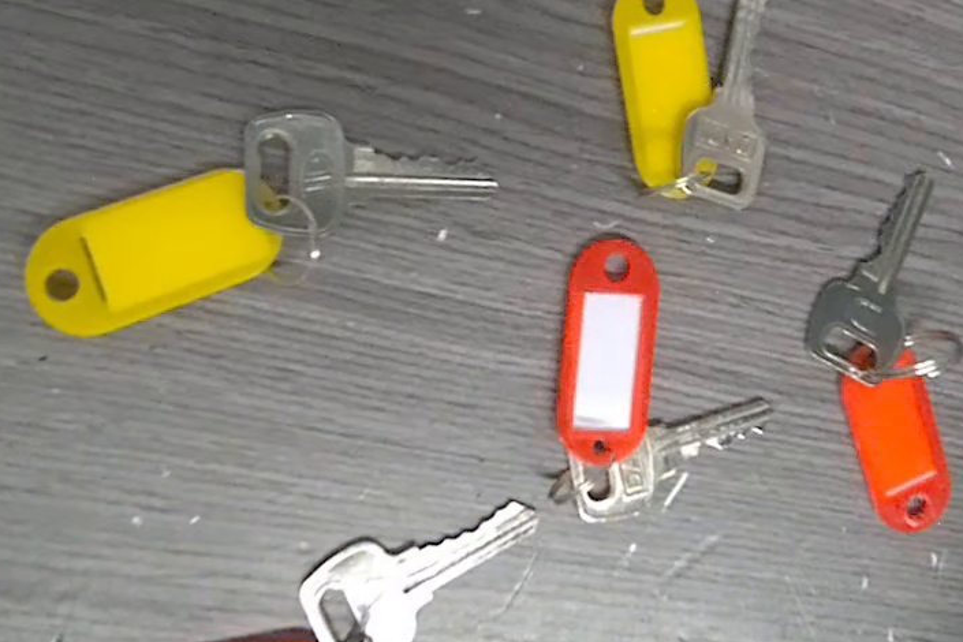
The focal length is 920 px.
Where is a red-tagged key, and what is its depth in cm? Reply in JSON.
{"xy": [613, 292], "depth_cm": 21.2}
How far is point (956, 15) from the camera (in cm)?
23.8
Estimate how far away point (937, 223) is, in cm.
24.0
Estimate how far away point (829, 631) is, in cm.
23.6
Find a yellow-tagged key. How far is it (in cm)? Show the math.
Location: (167, 246)
Edge pixels: (130, 198), (169, 308)
Size in pixels = sqrt((169 - 130)^2 + (308 - 198)^2) = 117 px
Real size: about 2.2 cm
Distance = focal length * real size / size in pixels = 920 * 2.2 / 117 = 17.3 cm
